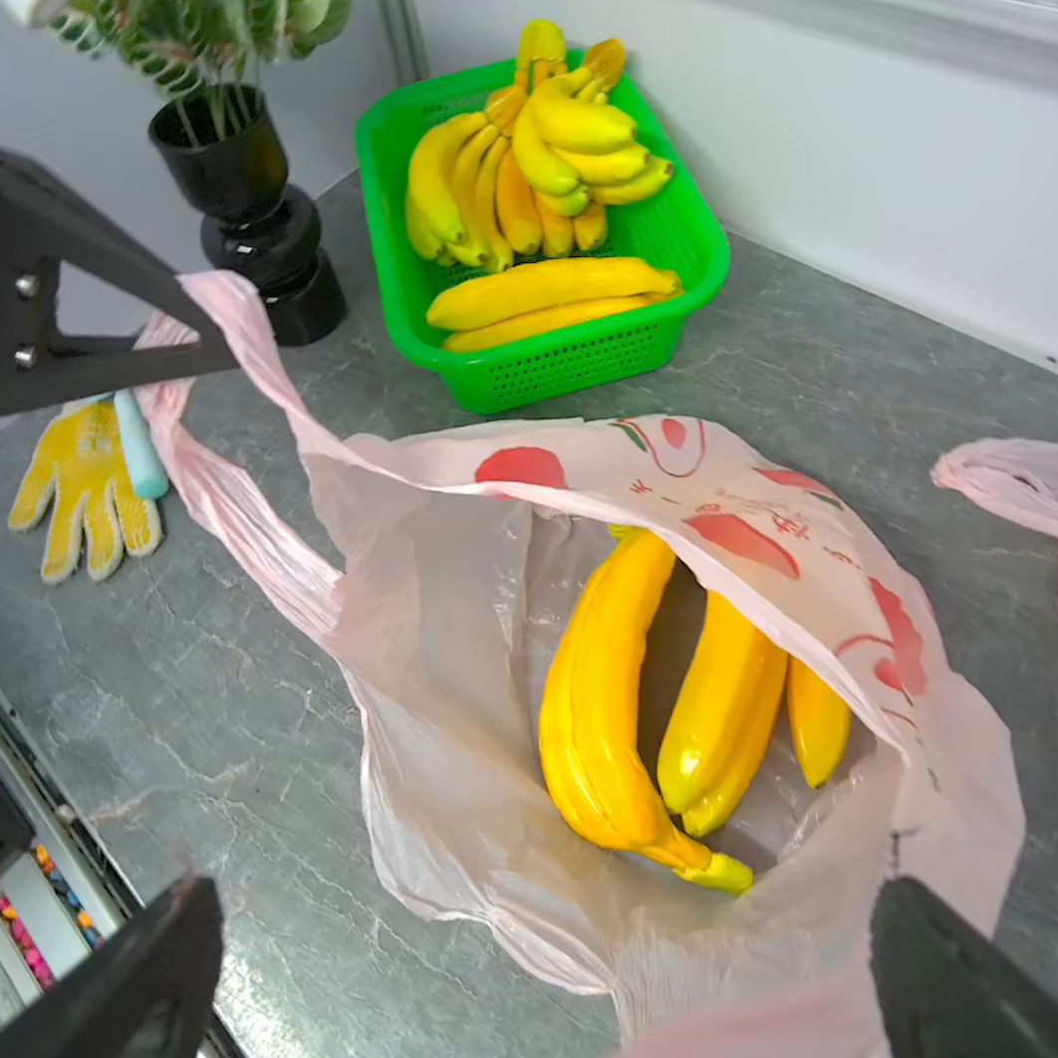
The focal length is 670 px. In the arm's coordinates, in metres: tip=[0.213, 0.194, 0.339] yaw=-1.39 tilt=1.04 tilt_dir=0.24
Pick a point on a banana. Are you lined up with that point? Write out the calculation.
Banana: at (604, 795)
Spot straight below the gripper: (596, 983)
Gap right in the image: about 0.008 m
Gap up in the image: about 0.074 m
Image right, in the arm's axes = (cos(yaw), sin(yaw)) = (cos(-1.39), sin(-1.39)) = (0.180, -0.984)
Image up, in the arm's axes = (-sin(yaw), cos(yaw)) = (0.984, 0.180)
Move = gap right * image right + gap up * image up = 0.008 * (0.180, -0.984) + 0.074 * (0.984, 0.180) = (0.074, 0.005) m
Goal = tip + move = (0.213, 0.194) + (0.074, 0.005) = (0.287, 0.199) m
Length of the move = sqrt(0.074^2 + 0.005^2) = 0.074 m
Lined up (within 0.02 m)? 0.074 >= 0.02, so no
